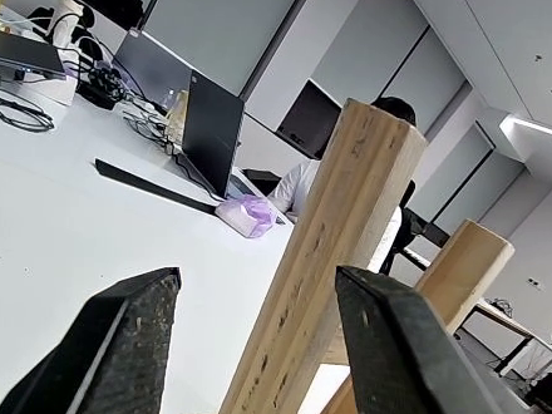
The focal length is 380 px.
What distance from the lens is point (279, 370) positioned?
15.9 cm

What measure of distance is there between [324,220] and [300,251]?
0.017m

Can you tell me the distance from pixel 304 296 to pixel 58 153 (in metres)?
0.545

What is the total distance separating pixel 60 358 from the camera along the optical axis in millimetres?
57

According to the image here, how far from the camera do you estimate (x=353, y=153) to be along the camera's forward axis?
0.151 meters

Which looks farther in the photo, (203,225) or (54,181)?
(203,225)

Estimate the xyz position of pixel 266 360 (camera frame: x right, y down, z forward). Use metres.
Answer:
(-0.004, 0.069, 0.163)

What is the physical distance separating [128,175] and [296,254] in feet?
1.886

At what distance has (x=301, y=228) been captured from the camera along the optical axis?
0.161m

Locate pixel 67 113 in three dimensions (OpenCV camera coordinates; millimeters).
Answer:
(-433, -192, 789)

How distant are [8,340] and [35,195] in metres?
0.233

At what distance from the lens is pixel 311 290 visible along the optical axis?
0.154m

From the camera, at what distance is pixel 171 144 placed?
44.90 inches

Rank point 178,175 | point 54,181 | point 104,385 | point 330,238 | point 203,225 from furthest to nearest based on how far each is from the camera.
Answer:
point 178,175 → point 203,225 → point 54,181 → point 330,238 → point 104,385

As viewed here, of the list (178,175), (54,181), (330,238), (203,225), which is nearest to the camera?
(330,238)

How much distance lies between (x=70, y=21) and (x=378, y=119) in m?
1.499

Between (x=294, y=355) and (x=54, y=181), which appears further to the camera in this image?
(x=54, y=181)

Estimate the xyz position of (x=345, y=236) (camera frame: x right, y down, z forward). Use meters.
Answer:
(0.027, 0.012, 0.150)

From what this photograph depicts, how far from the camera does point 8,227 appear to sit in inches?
12.96

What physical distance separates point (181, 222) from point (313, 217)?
0.498 meters

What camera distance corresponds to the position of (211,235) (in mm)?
661

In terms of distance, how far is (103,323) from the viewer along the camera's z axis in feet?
0.211
